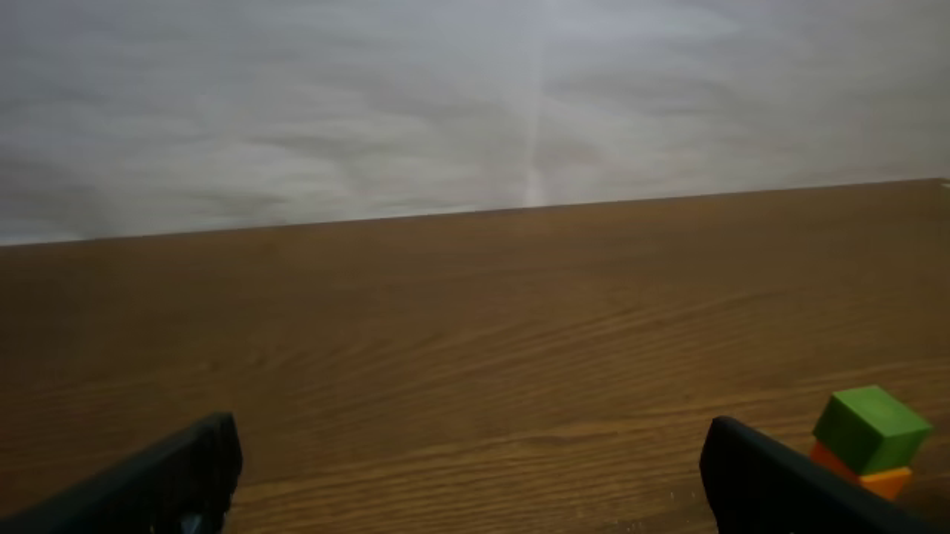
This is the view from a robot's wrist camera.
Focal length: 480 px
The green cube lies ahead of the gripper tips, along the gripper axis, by 9.9 cm.
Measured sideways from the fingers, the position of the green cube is 17.6 cm to the right.
